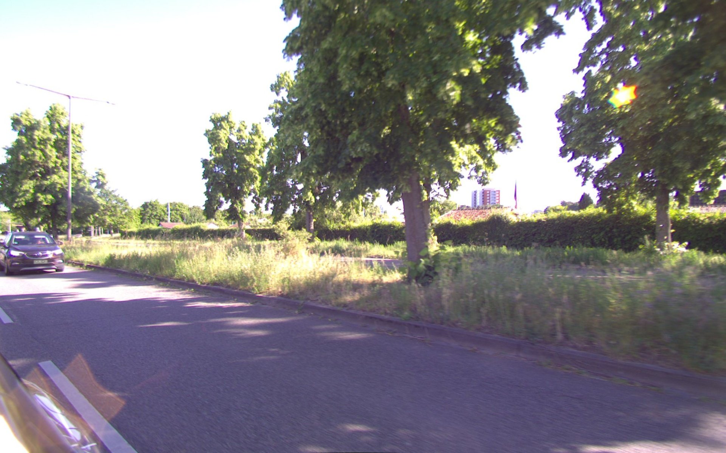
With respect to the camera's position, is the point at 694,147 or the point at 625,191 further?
the point at 625,191

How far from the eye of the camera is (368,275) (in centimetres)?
972

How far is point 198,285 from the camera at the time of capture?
9900mm

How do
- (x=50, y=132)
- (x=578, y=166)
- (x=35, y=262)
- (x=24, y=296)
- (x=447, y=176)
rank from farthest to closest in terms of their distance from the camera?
1. (x=50, y=132)
2. (x=578, y=166)
3. (x=35, y=262)
4. (x=24, y=296)
5. (x=447, y=176)

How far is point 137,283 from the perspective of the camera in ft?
38.6

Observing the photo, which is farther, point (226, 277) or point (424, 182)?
point (226, 277)

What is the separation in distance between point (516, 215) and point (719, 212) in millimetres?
9381

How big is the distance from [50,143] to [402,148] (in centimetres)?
3299

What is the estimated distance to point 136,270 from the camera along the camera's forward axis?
13.2 m

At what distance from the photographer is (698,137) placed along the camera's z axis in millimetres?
13325

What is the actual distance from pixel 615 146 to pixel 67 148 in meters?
39.2

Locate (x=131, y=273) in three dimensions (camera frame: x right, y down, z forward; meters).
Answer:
(-7.95, 1.65, 13.29)

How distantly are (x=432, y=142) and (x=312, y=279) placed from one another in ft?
12.6

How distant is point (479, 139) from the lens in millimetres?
7930

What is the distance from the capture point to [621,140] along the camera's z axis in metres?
19.9

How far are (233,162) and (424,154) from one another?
36441mm

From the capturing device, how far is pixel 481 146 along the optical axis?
8.35m

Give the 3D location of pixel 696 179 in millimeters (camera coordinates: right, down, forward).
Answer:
(14277, -1876, 15875)

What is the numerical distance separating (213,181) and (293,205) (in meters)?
9.05

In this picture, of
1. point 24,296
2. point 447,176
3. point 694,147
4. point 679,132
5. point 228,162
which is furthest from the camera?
point 228,162

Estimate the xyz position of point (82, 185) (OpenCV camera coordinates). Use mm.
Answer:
(-22564, -3168, 30952)

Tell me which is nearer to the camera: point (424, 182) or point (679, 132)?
point (424, 182)

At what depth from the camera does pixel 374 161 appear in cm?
716
